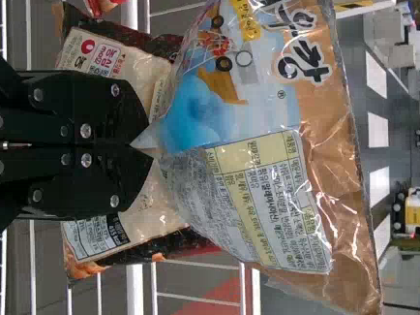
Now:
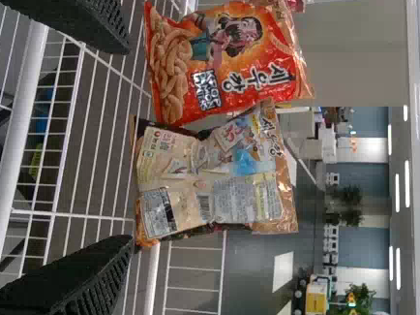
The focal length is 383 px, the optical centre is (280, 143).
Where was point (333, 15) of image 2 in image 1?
out of view
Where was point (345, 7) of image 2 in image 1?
out of view
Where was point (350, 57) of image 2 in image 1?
out of view
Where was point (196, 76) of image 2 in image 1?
out of view
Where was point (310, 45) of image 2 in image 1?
out of view
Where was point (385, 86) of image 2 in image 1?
out of view
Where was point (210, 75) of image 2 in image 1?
out of view
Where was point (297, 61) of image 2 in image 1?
out of view
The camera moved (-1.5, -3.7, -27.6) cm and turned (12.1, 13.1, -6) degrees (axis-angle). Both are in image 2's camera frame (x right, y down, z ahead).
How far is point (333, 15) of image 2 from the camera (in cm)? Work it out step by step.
Same point in image 1: out of view, so can't triangulate
Estimated depth ≈ 169.6 cm
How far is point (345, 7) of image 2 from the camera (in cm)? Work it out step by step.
Same point in image 1: out of view, so can't triangulate
Estimated depth ≈ 169.7 cm
